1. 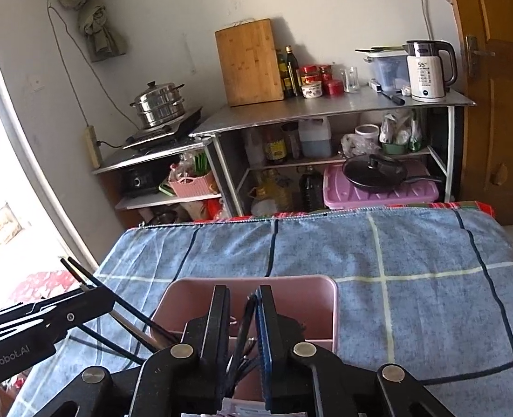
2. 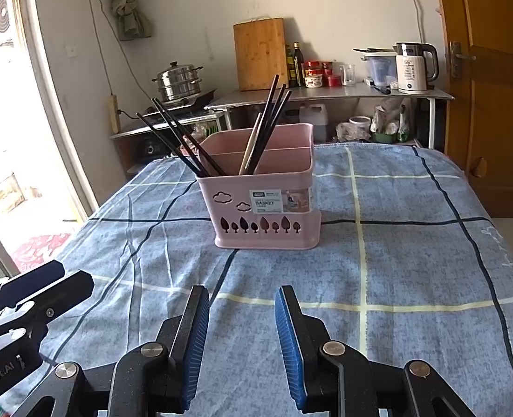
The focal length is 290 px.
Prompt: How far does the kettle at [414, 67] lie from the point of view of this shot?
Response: approx. 1015 millimetres

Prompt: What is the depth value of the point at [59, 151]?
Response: approx. 1286 millimetres

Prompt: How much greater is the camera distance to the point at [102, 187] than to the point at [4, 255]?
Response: approx. 576 millimetres

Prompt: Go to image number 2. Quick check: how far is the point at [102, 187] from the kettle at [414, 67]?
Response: approx. 1769 millimetres

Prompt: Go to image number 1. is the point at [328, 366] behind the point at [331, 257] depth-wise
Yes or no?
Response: no

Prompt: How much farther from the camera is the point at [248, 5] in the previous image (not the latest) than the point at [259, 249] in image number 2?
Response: 836 millimetres

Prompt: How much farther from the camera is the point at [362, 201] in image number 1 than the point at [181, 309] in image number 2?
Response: 874 millimetres

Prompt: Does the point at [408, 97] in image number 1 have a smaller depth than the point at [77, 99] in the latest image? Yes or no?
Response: yes

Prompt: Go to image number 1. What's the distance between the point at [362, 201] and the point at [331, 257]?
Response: approx. 843 millimetres

